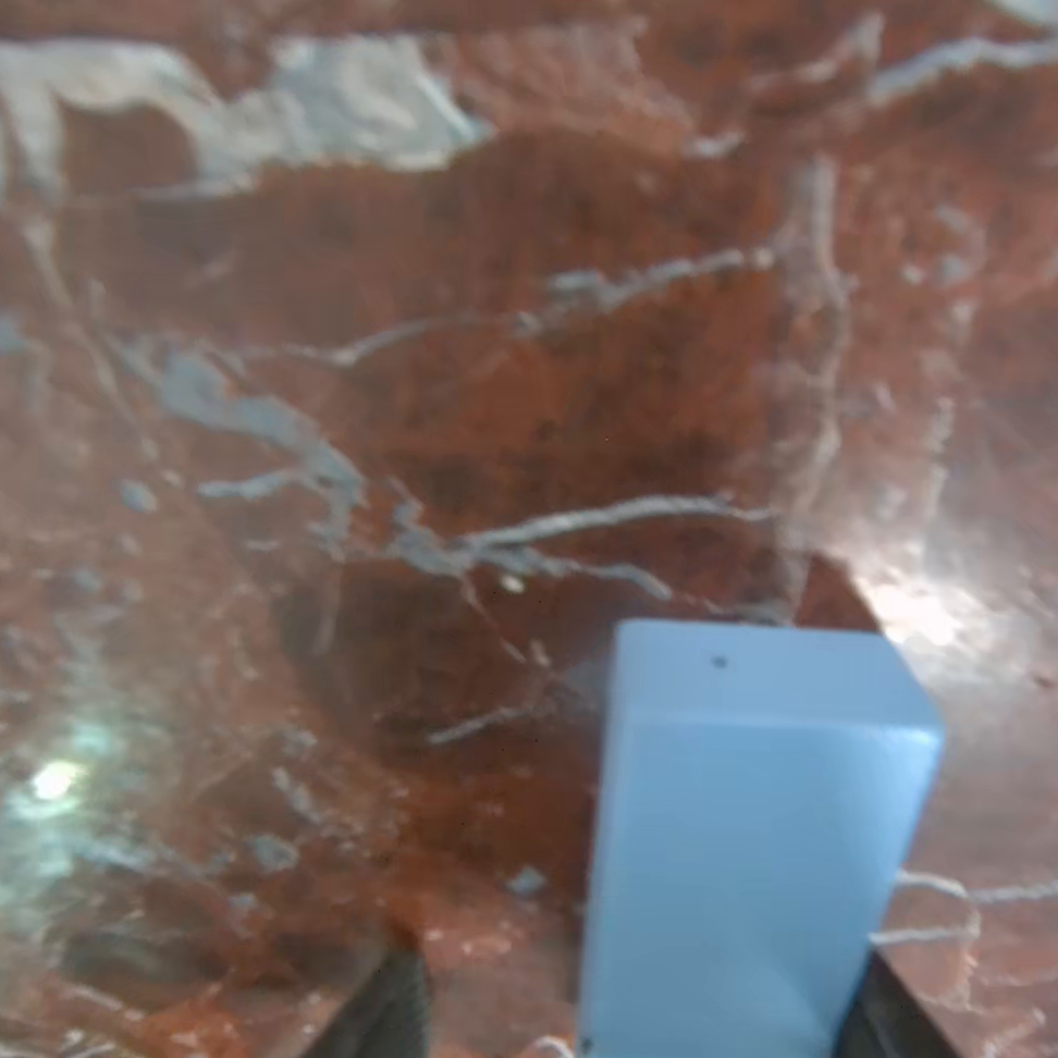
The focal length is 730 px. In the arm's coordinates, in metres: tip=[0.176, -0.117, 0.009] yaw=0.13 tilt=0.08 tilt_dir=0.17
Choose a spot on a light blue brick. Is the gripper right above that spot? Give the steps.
Light blue brick: at (740, 883)
Going straight down, the gripper lands at: (630, 986)
Gap right in the image ≈ 0.009 m
Gap up in the image ≈ 0.031 m
Image right, in the arm's axes = (cos(yaw), sin(yaw)) = (cos(0.13), sin(0.13)) = (0.992, 0.130)
Image up, in the arm's axes = (-sin(yaw), cos(yaw)) = (-0.130, 0.992)
Move = gap right × image right + gap up × image up = 0.009 × (0.992, 0.130) + 0.031 × (-0.130, 0.992) = (0.005, 0.032) m
Target = tip + move = (0.176, -0.117) + (0.005, 0.032) = (0.181, -0.085) m
Length of the move = √(0.005² + 0.032²) = 0.032 m
Lined up (within 0.02 m)? 0.032 ≥ 0.02, so no
